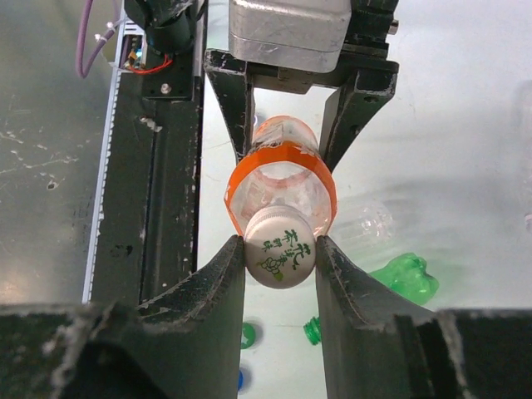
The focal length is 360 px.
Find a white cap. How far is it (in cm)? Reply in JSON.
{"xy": [280, 241], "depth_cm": 13.7}
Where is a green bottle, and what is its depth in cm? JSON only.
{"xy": [405, 278], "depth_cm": 39.8}
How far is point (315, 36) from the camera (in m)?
0.12
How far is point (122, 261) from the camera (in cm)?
44.1
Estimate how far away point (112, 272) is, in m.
0.44
